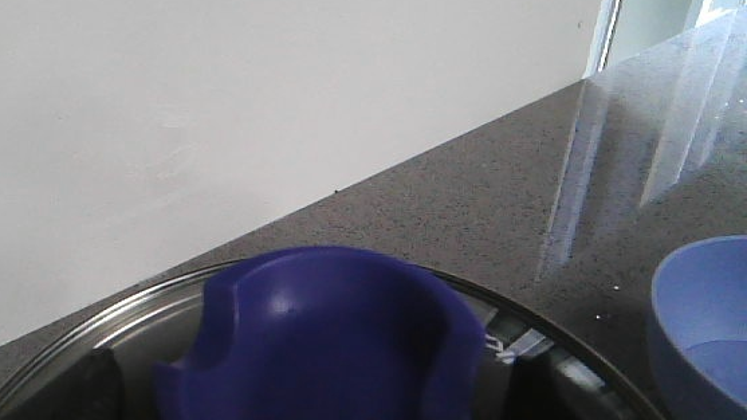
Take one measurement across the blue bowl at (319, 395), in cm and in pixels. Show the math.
True size ≈ 5.5 cm
Edge pixels: (156, 367), (470, 390)
Size in the image = √((470 − 156)² + (390 − 367)²) = 315 px
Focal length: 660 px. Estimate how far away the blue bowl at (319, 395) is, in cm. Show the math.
Distance = focal length × true size / size in the image = 660 × 5.5 / 315 = 11.5 cm
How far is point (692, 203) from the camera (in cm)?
51.9
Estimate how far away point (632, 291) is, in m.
0.43
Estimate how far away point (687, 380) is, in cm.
30.0
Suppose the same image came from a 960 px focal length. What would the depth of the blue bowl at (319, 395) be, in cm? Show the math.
Distance = focal length × true size / size in the image = 960 × 5.5 / 315 = 16.8 cm
